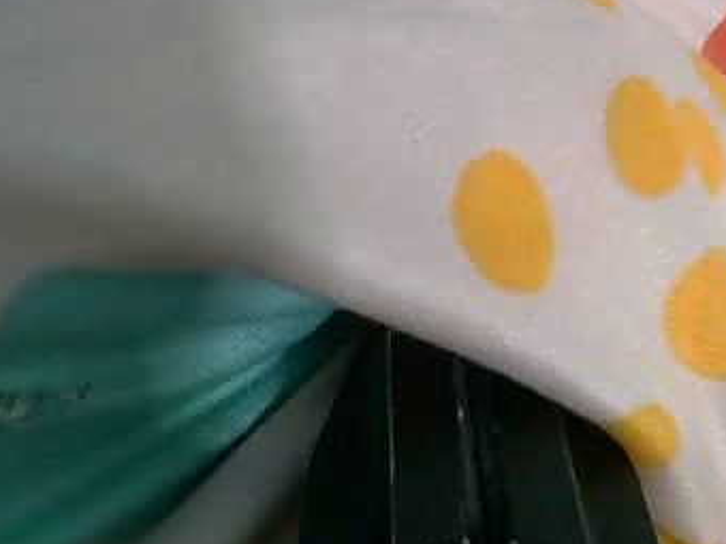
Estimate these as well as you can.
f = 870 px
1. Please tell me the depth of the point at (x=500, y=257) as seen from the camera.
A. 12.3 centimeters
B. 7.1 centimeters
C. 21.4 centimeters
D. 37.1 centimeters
B.
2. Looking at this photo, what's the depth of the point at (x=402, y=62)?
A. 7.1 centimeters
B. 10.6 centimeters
A.
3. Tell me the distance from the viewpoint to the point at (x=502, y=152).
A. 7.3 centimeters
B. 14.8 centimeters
A.
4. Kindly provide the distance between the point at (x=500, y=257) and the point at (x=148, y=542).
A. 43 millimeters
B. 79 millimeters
A.
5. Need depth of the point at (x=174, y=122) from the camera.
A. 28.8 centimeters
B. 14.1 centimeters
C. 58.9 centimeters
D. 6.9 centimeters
D.
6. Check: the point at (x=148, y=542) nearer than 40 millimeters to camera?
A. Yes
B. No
B.
